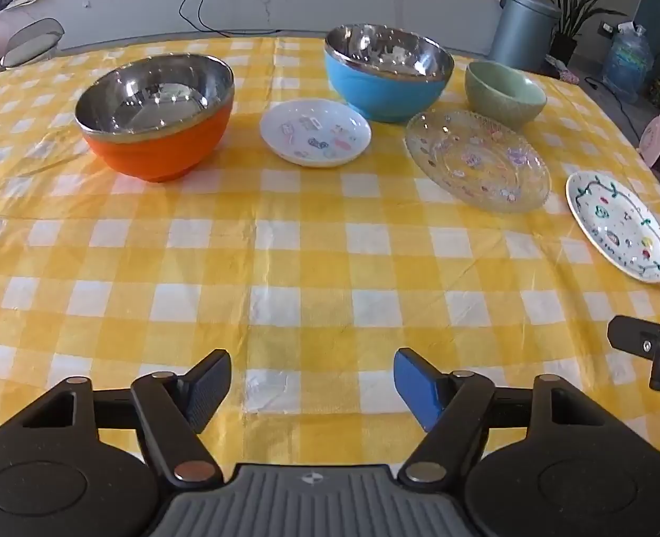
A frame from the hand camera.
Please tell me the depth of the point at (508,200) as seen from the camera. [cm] about 31.3 centimetres
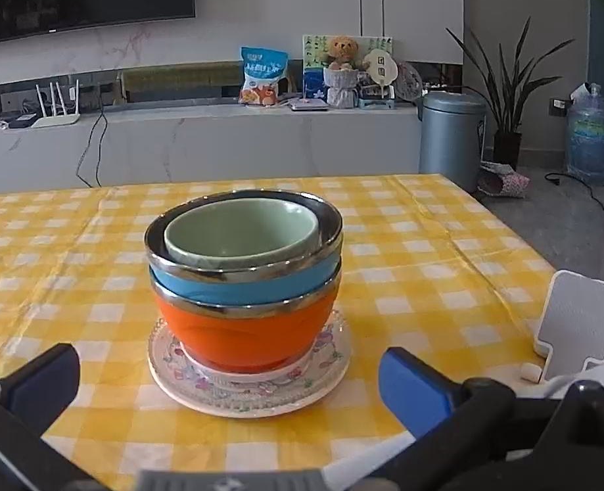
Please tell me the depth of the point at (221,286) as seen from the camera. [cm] about 27.0 centimetres
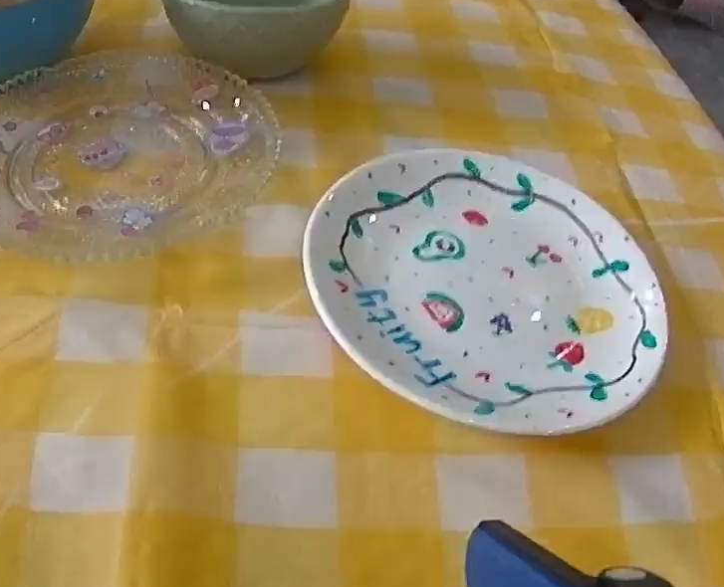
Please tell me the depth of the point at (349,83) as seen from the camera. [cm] about 38.3 centimetres
